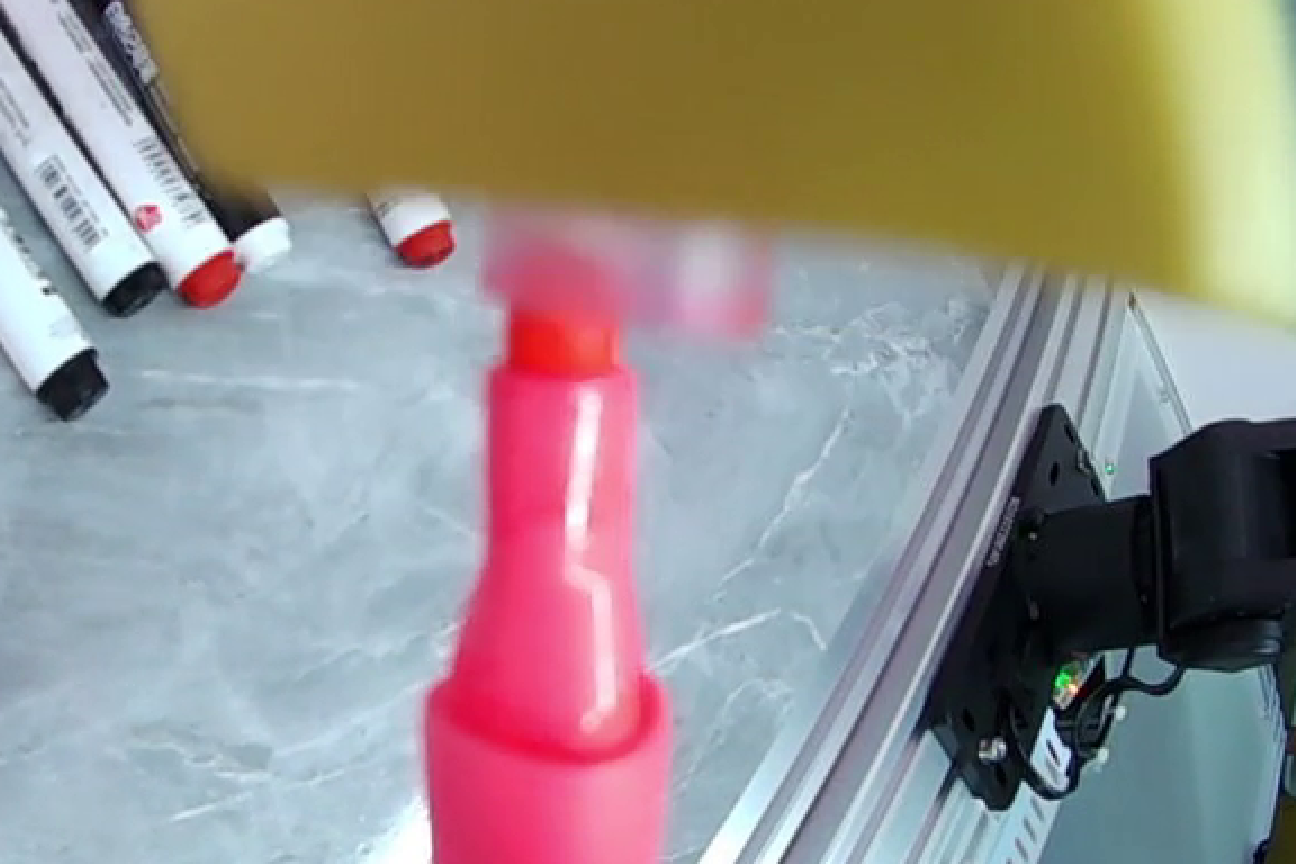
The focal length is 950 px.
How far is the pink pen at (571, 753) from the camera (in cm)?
5.1
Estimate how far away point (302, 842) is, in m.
0.197
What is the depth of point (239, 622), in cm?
19.8
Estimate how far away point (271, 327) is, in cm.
21.2
